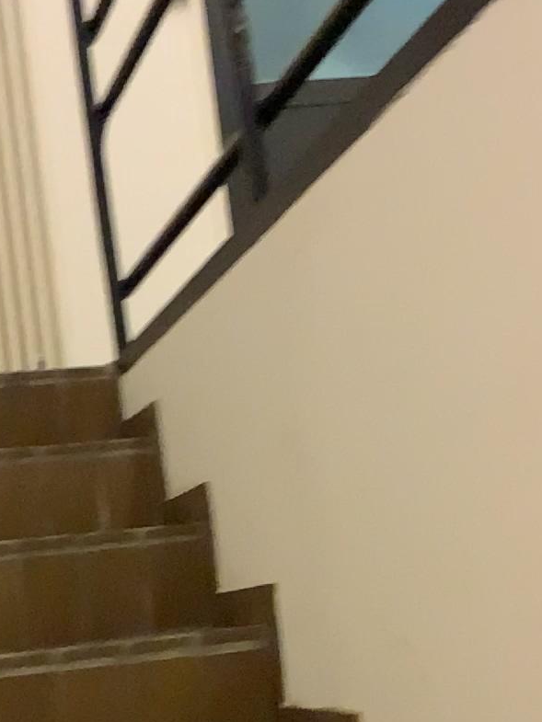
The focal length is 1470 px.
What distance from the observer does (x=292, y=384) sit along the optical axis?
2.08m

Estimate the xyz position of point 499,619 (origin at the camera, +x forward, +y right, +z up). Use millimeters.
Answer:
(1508, 236, -266)

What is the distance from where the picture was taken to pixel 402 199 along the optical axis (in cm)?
168

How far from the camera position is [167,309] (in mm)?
2789

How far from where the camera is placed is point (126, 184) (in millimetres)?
4083

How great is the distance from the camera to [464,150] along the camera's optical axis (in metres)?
1.54

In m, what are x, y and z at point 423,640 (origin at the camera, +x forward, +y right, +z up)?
(1.68, 0.18, -0.32)

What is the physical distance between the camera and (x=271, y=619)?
2.14m

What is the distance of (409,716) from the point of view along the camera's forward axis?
5.67ft

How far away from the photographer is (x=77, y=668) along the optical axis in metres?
2.05

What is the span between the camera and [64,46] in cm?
424
